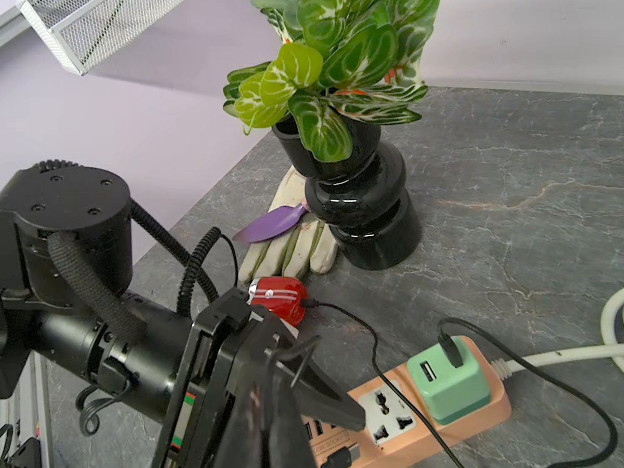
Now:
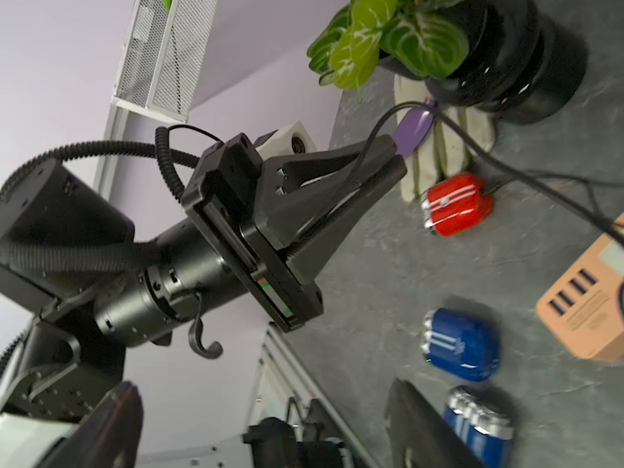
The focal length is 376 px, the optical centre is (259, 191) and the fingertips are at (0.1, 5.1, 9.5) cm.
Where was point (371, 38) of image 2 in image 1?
[284, 86]
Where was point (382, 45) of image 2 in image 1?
[289, 105]
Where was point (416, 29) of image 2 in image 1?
[320, 114]
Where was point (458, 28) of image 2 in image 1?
[349, 137]
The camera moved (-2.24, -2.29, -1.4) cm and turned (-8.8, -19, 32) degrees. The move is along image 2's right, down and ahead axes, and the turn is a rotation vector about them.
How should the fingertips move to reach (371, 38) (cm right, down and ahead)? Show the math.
In image 1: (284, 86)
Lens distortion: small
Without the rotation = (284, 86) rotated by (8.8, 19, -32) degrees = (329, -18)
Disparity in y = -18 - 38 = -56 px
Pixels from centre = -18 - 191 = -209 px
Depth = (focal length × move down - pixels from centre × move ahead) / disparity = (376 × (-2.29) - (-209) × (-1.4)) / (-56) = (-861.04 - 292.6) / (-56) = -1153.64 / (-56) = 20.6 cm
Right of the camera ≈ 6.1 cm
Down from the camera ≈ -7.8 cm
Offset = (right, down, depth) - fingertips = (6.1, -7.8, 20.6) - (0.1, 5.1, 9.5) = (6.0, -12.9, 11.1) cm
Between the fingers? no
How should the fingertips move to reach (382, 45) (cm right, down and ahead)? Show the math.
In image 1: (289, 105)
Lens distortion: small, but non-square pixels can throw off triangulation
Depth ≈ 21.9 cm
Right of the camera ≈ 7.1 cm
Down from the camera ≈ -7.9 cm
Offset = (right, down, depth) - fingertips = (7.1, -7.9, 21.9) - (0.1, 5.1, 9.5) = (7.0, -13.0, 12.4) cm
Between the fingers? no
